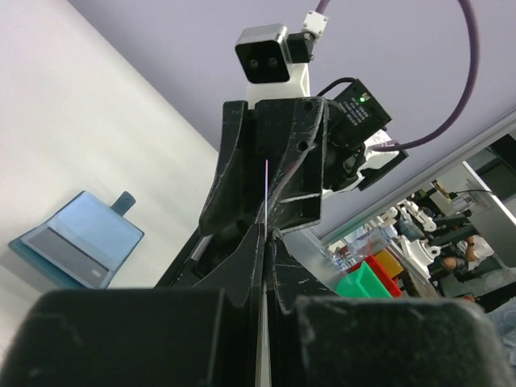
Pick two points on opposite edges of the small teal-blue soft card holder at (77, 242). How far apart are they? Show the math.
Real size ~ 11.1 cm
Edge pixels: (61, 208), (111, 279)
Size in pixels = sqrt((111 - 61)**2 + (279 - 208)**2) = 87 px
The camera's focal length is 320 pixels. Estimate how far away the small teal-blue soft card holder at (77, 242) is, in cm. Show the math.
Distance = focal length * real size / size in pixels = 320 * 11.1 / 87 = 40.8 cm
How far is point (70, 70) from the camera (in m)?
0.566
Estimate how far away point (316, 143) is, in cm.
24.9
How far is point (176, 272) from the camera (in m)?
0.474
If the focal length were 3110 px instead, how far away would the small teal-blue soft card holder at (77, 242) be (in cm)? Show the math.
Distance = focal length * real size / size in pixels = 3110 * 11.1 / 87 = 396.8 cm
